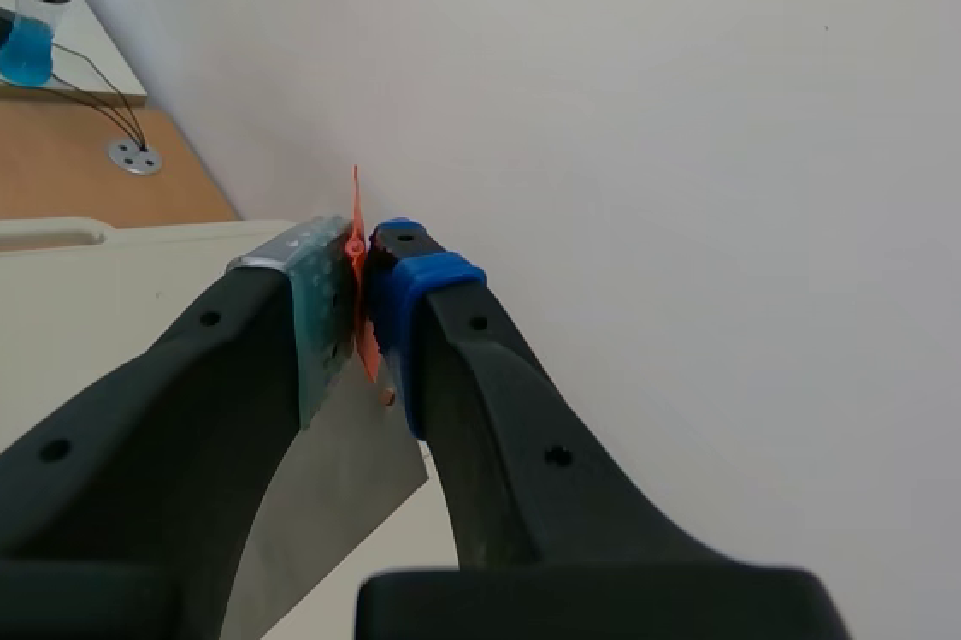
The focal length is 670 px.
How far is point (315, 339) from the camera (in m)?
0.113
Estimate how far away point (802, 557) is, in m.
0.555
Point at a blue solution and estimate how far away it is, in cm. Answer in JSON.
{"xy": [26, 62], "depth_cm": 91.7}
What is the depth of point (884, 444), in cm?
51.1
